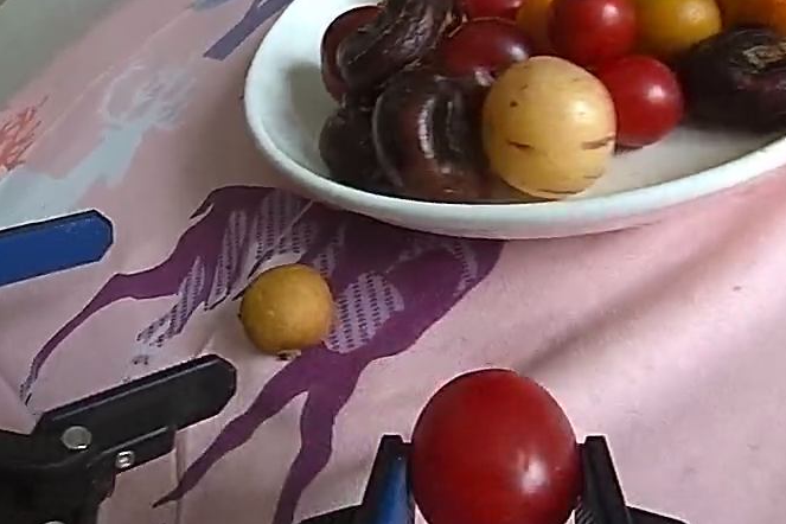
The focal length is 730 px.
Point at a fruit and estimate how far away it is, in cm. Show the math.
Position in the image: (493, 448)
Opposite edges: (410, 462), (580, 462)
Size in pixels = 580 - 410 = 170 px
True size: about 2.7 cm
Distance = focal length * true size / size in pixels = 730 * 2.7 / 170 = 11.6 cm
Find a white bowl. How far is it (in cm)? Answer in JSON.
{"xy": [289, 42], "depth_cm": 30.0}
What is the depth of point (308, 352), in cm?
22.2
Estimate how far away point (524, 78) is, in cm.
20.1
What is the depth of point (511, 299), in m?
0.216
